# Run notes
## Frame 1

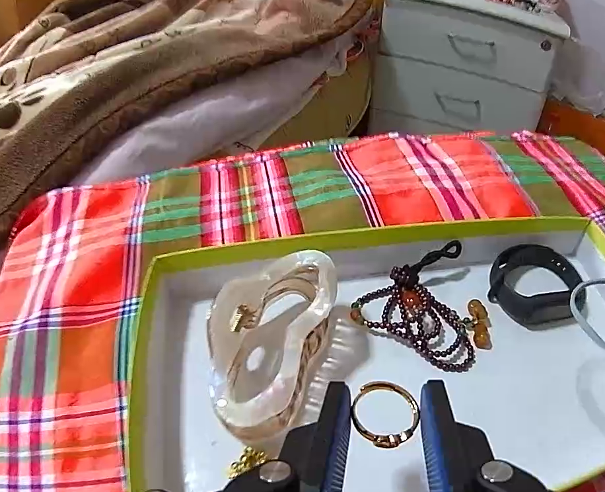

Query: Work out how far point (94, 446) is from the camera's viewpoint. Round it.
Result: 16 centimeters
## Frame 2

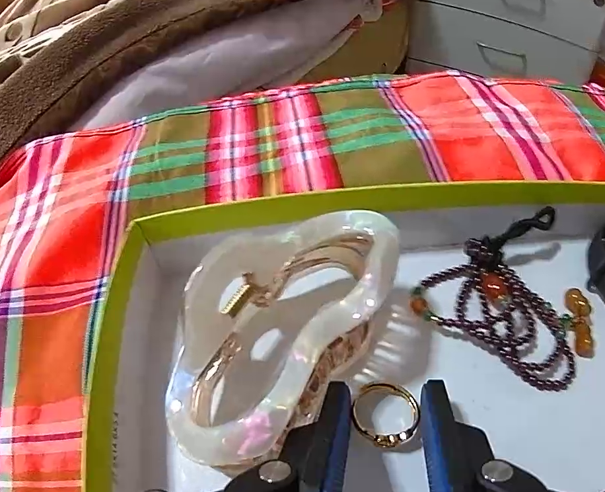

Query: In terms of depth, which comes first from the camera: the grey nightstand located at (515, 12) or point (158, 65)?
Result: point (158, 65)
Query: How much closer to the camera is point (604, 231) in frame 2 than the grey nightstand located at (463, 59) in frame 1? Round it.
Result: 61 centimeters
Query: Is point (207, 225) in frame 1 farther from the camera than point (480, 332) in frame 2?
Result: yes
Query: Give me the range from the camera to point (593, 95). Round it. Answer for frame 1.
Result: 90 centimeters
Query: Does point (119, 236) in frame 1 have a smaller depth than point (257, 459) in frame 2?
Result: no
